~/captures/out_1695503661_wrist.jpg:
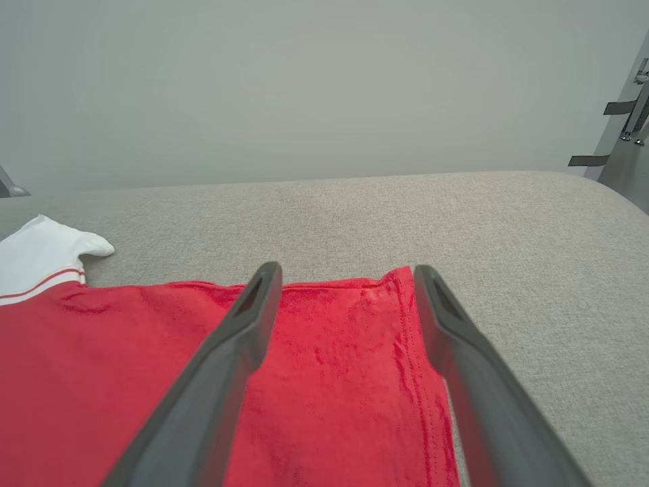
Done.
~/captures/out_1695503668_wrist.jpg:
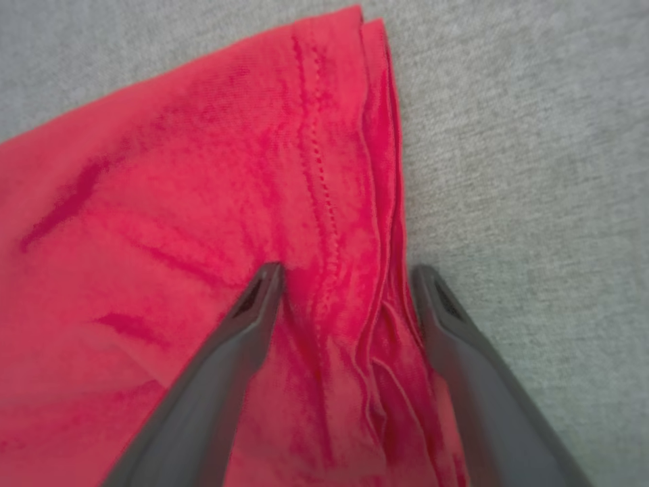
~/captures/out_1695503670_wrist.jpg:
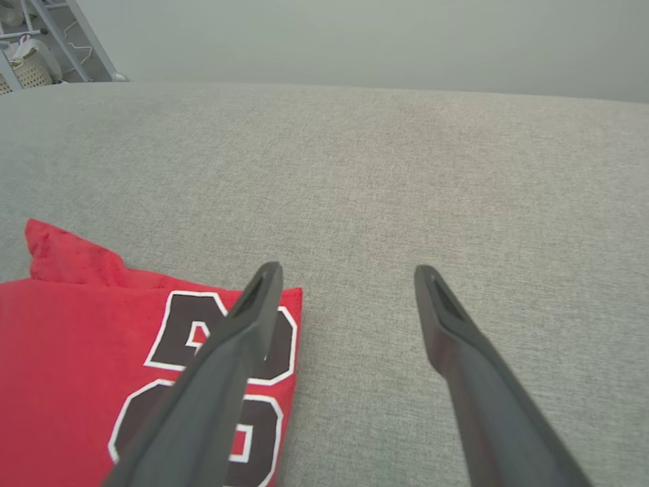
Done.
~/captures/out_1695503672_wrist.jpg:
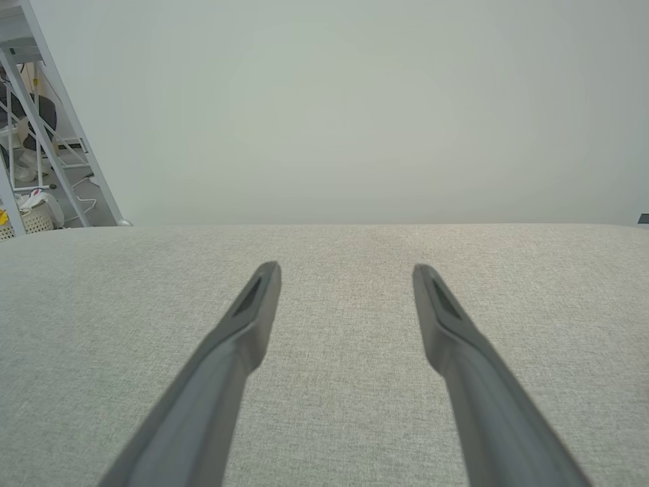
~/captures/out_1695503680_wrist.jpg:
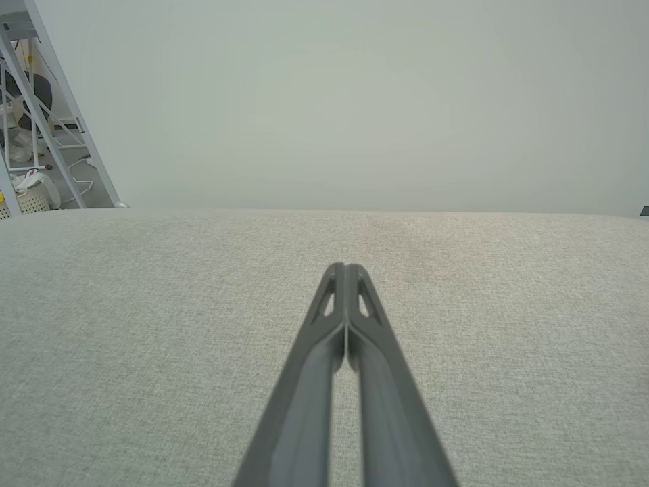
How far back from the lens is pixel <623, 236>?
~34.9 cm

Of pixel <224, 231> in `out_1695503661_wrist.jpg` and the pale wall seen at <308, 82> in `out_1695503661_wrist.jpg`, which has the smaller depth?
pixel <224, 231> in `out_1695503661_wrist.jpg`

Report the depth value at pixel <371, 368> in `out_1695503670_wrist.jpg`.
~18.2 cm

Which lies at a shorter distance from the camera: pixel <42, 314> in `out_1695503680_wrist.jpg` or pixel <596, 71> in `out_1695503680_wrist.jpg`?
pixel <42, 314> in `out_1695503680_wrist.jpg`

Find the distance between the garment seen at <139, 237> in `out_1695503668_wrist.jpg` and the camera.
~10.8 cm

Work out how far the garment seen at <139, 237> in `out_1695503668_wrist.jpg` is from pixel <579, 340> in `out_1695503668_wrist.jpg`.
~13.0 cm

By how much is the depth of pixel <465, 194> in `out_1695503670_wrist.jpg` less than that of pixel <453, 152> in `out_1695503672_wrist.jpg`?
28.8 cm

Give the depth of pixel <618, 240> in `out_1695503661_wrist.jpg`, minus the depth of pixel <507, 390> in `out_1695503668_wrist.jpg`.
21.8 cm

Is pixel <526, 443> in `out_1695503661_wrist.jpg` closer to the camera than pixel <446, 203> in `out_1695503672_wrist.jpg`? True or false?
true

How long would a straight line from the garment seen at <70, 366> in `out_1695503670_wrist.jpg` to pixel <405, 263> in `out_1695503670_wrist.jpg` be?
~20.5 cm

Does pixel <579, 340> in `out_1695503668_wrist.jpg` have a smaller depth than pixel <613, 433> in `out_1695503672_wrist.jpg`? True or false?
true

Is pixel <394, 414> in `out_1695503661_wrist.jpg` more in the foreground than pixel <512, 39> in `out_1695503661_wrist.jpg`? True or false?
true

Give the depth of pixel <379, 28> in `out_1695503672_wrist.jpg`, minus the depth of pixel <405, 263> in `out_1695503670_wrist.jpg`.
25.5 cm

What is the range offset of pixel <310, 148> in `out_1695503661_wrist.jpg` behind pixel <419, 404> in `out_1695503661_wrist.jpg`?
~35.7 cm

